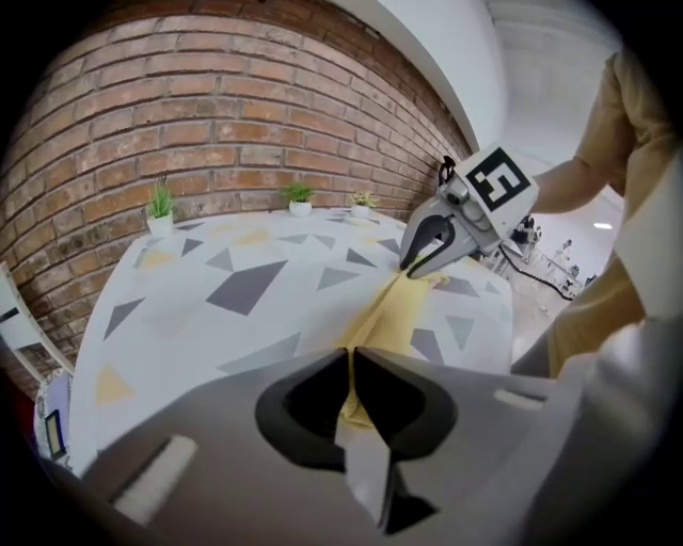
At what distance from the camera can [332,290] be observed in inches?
8.16

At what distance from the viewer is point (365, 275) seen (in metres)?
0.25

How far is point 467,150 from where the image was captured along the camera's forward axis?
3.456 feet

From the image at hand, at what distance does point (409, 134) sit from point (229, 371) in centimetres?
95.2

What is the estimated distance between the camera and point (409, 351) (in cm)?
14.9

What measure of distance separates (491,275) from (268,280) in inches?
20.68

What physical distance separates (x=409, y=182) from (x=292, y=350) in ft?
3.07

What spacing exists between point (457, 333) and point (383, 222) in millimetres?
444

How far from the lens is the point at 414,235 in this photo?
0.690ft

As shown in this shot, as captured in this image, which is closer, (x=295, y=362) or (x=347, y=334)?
(x=295, y=362)

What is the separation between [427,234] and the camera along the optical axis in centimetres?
22.4

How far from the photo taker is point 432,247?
0.42 metres

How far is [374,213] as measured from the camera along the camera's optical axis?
622 millimetres

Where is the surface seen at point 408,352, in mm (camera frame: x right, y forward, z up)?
(66, 149, -84)

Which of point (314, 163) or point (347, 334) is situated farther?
point (314, 163)

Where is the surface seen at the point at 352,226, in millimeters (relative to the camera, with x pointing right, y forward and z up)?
(23, 438, 125)

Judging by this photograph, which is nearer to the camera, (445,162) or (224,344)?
(224,344)

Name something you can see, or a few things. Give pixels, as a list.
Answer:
- brick wall [213,118]
